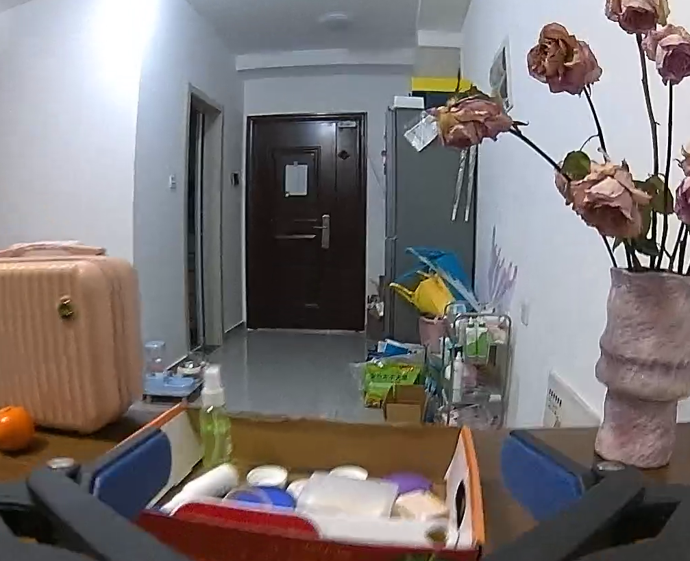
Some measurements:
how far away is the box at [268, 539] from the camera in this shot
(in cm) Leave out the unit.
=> 31.7
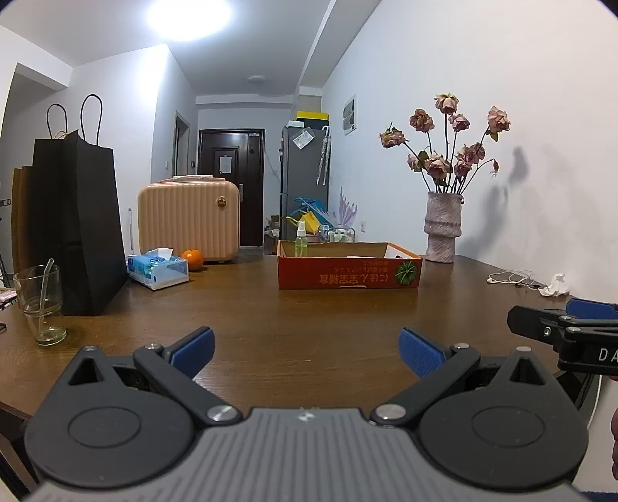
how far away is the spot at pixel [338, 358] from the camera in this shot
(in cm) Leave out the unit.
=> 35.2
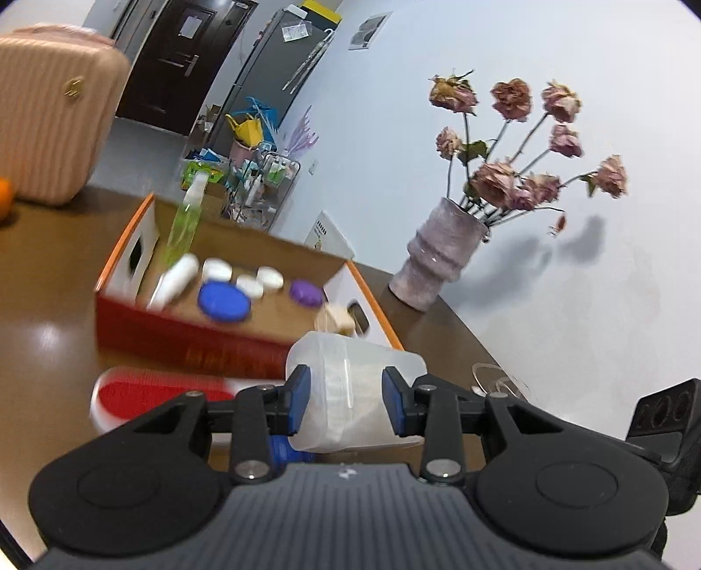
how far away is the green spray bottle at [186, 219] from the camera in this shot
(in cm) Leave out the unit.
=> 36.4
